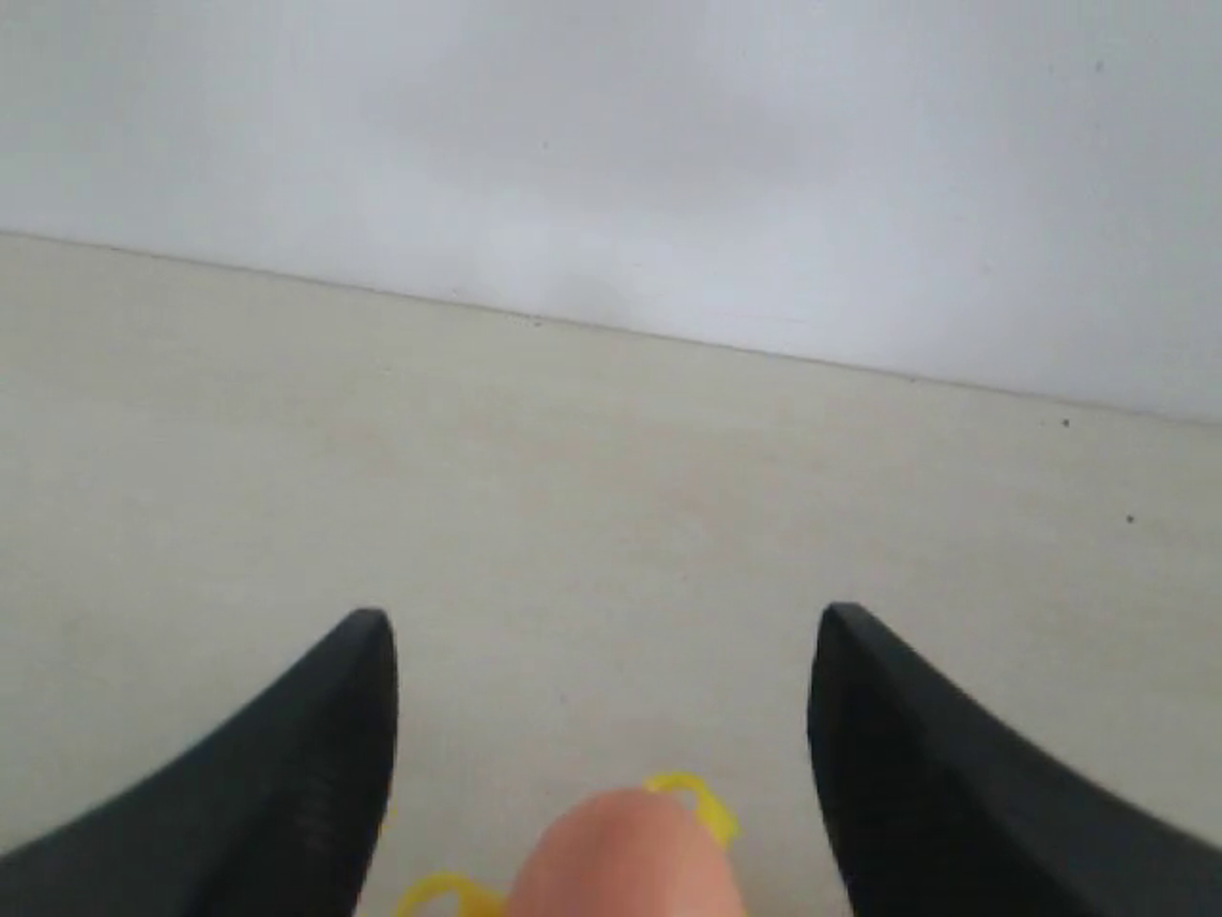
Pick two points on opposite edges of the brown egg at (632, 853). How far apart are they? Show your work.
Actual size ~ 3.2 cm
Edge pixels: (531, 853), (722, 853)
Size in pixels = 722 - 531 = 191 px
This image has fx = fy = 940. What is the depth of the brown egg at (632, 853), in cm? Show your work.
Distance from the camera = focal length * actual size / size in pixels = 940 * 3.2 / 191 = 15.7 cm
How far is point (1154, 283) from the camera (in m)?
0.291
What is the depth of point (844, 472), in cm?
30.9
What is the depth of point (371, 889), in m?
0.222
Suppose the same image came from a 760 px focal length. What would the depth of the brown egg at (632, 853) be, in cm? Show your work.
Distance from the camera = focal length * actual size / size in pixels = 760 * 3.2 / 191 = 12.7 cm
